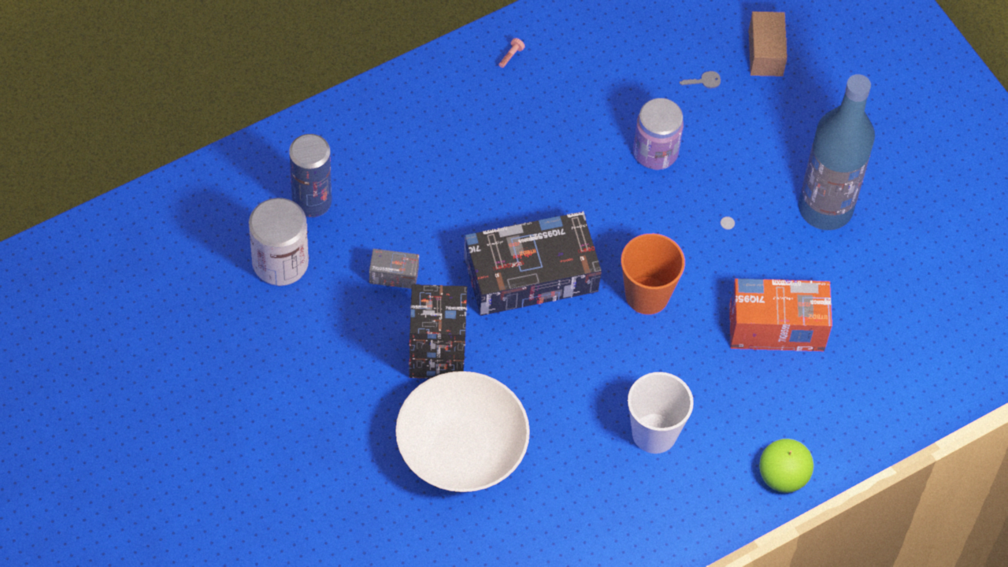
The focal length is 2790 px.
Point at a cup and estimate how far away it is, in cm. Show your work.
Location: (650, 272)
Edges: (631, 307), (664, 236)
Apparent size = sqrt((664 - 631)^2 + (307 - 236)^2) = 78 px
Physical size ≈ 10.2 cm
Depth = focal length * physical size / apparent size = 2790 * 10.2 / 78 = 364.8 cm
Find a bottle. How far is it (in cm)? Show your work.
Location: (838, 160)
Edges: (813, 144), (868, 159)
Apparent size = sqrt((868 - 813)^2 + (159 - 144)^2) = 57 px
Physical size ≈ 7.4 cm
Depth = focal length * physical size / apparent size = 2790 * 7.4 / 57 = 362.2 cm
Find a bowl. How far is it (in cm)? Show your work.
Location: (462, 431)
Edges: (396, 431), (528, 431)
Apparent size = 528 - 396 = 132 px
Physical size ≈ 16.8 cm
Depth = focal length * physical size / apparent size = 2790 * 16.8 / 132 = 355.1 cm
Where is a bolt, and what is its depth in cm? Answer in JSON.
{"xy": [515, 47], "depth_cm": 385.4}
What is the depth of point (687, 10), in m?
3.911
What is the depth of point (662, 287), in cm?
358.8
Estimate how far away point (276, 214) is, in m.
3.600
